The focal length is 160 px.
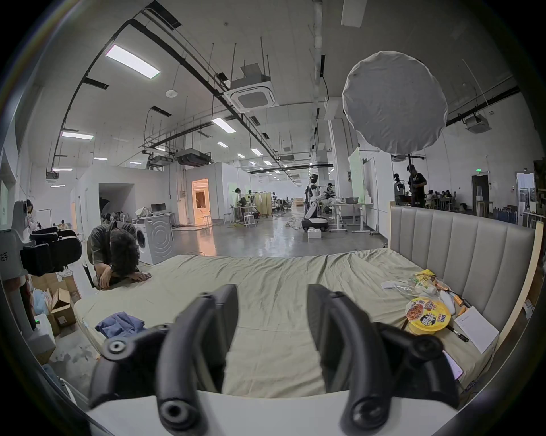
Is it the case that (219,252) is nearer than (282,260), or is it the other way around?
(282,260)

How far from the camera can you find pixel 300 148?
24.903 ft

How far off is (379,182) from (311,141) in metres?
5.543

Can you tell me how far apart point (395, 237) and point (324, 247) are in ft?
6.455

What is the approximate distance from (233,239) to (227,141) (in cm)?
559.5

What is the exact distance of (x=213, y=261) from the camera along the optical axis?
121.6 centimetres

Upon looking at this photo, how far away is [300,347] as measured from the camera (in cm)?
39.0

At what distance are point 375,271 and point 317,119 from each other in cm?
751.4

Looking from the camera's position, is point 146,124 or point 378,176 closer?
point 378,176

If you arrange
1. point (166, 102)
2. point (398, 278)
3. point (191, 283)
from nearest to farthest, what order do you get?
point (398, 278) → point (191, 283) → point (166, 102)

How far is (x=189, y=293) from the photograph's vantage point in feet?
2.405

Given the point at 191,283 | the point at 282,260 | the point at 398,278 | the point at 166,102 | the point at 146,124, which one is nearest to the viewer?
the point at 398,278

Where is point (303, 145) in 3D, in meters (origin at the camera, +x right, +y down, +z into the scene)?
(1.547, -3.659, 7.530)

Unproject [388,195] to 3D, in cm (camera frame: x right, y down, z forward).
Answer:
(210.0, -42.1, 243.8)

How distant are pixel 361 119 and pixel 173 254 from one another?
342.0 cm

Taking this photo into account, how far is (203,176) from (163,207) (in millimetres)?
2501

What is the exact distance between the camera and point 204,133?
266.16 inches

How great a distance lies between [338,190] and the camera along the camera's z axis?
5655mm

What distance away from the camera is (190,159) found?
20.936 ft

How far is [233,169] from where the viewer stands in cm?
781.0

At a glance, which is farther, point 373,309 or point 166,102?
point 166,102

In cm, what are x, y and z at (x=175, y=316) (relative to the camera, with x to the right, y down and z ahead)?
(-41.7, 42.2, 52.5)

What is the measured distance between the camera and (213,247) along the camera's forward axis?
11.850 feet
